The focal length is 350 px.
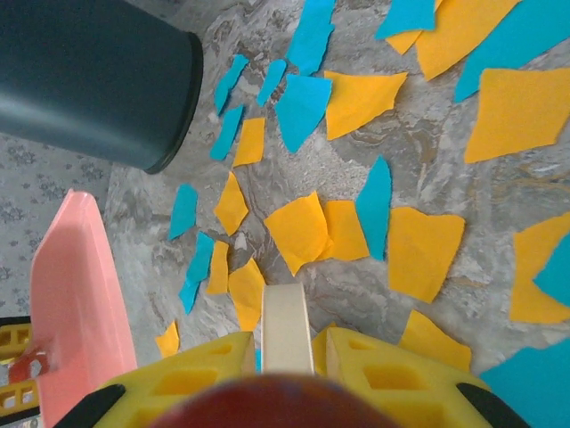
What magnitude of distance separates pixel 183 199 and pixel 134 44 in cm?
20.4

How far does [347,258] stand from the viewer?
0.246 metres

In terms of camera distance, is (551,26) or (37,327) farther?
(37,327)

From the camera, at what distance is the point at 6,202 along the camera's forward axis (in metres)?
0.663

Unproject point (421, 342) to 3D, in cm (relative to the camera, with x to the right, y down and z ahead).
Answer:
(7.7, 7.3, 19.6)

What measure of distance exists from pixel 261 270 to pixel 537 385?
0.212m

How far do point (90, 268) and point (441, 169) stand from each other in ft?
0.722

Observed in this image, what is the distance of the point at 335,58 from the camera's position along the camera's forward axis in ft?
0.953

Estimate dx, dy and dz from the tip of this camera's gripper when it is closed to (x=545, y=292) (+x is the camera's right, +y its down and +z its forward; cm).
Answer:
(11.7, 0.0, 6.3)

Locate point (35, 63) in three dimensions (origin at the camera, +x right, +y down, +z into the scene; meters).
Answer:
(-0.273, -0.163, 0.374)

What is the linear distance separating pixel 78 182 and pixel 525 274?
81.4 centimetres

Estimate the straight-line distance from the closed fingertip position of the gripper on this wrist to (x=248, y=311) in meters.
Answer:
0.234

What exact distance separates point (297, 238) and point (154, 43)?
348mm

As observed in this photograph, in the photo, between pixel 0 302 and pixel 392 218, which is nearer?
pixel 392 218

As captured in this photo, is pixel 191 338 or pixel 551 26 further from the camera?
pixel 191 338

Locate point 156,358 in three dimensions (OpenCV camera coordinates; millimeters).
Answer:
(-167, 184, 444)

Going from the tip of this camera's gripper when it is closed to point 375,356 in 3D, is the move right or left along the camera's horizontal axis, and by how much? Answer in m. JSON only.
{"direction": "right", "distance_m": 0.018}

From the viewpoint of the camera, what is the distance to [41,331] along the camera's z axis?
25.1cm

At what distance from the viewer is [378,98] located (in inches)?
9.73

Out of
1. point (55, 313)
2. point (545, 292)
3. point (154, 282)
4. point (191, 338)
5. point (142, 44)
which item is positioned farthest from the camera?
point (154, 282)

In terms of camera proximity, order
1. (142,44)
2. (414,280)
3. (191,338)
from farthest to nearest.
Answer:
(142,44) > (191,338) > (414,280)

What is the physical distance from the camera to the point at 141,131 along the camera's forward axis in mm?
469

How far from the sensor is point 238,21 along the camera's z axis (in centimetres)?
43.2

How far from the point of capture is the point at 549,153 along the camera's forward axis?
16.7 cm

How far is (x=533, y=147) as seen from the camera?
172 mm

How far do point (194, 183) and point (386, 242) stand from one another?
292 millimetres

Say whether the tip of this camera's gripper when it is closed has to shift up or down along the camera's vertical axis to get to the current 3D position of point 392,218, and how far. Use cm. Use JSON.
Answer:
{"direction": "up", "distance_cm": 3.3}
